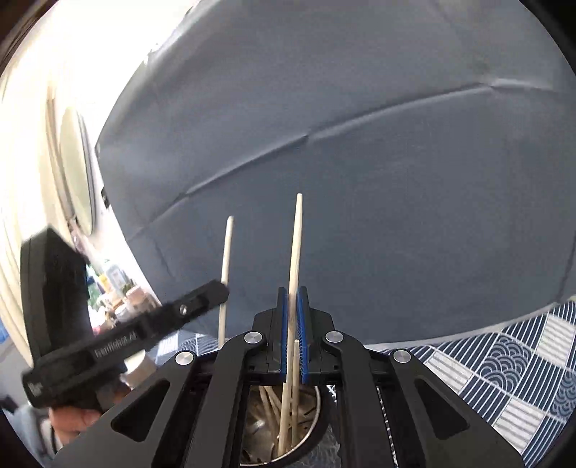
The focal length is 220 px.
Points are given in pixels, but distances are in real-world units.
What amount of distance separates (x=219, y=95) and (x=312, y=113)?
0.13 meters

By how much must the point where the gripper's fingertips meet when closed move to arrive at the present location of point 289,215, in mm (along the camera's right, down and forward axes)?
(1, -66, 132)

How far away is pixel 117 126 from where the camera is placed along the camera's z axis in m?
0.34

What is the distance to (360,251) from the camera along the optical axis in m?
0.24

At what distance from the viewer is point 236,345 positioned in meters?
0.07

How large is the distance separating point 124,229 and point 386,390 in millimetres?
658

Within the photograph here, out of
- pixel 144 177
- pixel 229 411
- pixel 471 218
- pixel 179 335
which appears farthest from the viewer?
pixel 179 335

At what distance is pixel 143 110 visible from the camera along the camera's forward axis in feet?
0.95

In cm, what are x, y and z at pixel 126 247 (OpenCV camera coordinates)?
(-48.7, 2.4, 53.9)

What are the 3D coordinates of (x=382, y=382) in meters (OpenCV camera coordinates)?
(0.035, 0.052, 0.063)

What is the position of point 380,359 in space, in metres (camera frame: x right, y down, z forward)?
(0.035, 0.046, 0.070)

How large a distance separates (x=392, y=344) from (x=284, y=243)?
0.23 metres

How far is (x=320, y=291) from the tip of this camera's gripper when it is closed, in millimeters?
174

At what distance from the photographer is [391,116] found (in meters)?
0.17

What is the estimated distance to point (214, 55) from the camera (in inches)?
8.05

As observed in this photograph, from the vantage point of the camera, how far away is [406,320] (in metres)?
0.26

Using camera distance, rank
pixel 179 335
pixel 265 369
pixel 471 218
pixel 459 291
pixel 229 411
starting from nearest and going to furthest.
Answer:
pixel 229 411
pixel 265 369
pixel 471 218
pixel 459 291
pixel 179 335

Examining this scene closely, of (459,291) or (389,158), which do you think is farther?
(459,291)

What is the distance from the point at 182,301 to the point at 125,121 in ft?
1.44

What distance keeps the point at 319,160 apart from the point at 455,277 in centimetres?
21.1

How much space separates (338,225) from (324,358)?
18.6 centimetres

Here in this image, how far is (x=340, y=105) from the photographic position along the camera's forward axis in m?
0.18

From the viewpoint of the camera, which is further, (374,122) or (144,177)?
(144,177)

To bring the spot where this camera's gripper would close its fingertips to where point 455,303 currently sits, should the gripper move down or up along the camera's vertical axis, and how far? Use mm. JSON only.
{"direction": "down", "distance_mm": 46}

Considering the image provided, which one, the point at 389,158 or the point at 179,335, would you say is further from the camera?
the point at 179,335

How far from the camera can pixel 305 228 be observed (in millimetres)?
260

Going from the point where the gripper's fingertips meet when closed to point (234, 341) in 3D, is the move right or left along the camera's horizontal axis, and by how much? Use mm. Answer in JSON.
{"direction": "left", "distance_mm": 21}
